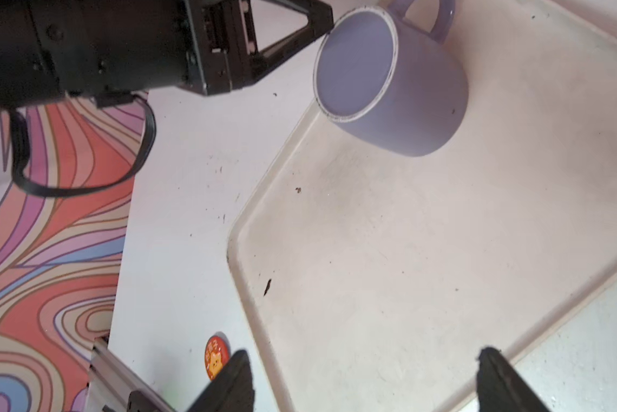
Question: Is the measured width of the mug located at <391, 86> above 5.4 cm?
Answer: yes

Question: Holding the camera still, in which sideways direction must the beige tray located at <417, 260> be moved to be centred in the image?
Answer: left

Question: If the robot picked up the beige tray located at <417, 260> and carried it over to the mug located at <391, 86>, would it move up or down in the image?
Answer: up

